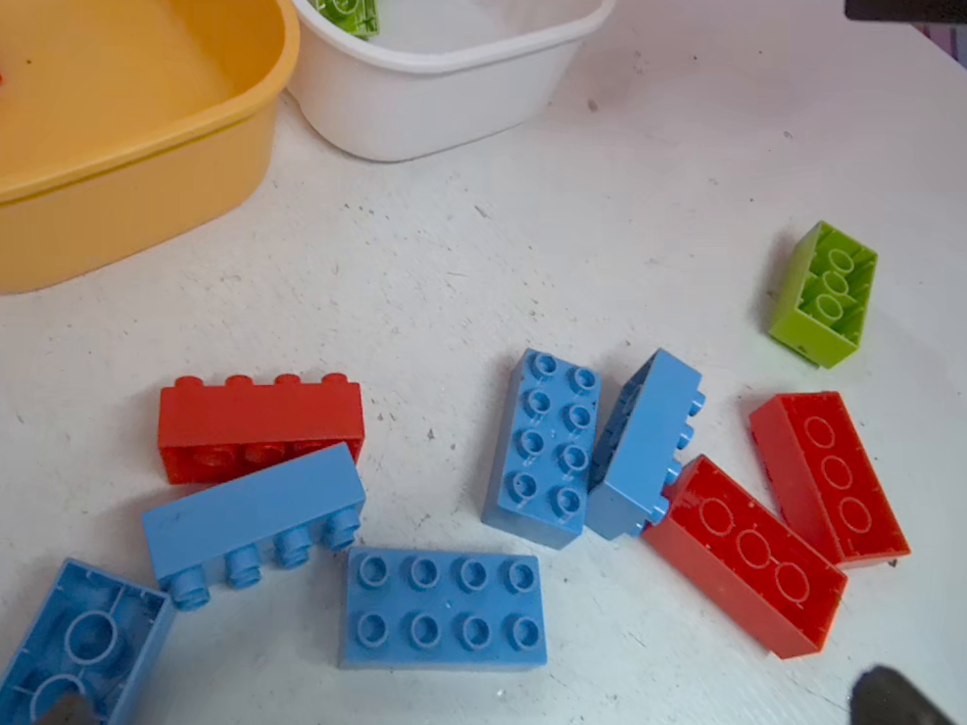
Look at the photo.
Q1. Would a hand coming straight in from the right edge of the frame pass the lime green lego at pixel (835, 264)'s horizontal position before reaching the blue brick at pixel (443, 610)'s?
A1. Yes.

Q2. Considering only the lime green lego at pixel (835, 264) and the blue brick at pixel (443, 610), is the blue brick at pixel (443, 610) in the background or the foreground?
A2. The foreground.

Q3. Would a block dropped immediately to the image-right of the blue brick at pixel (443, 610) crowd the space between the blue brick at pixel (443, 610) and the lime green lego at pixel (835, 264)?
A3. Yes.

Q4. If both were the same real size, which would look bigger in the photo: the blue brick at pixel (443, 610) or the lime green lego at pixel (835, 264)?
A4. The blue brick.

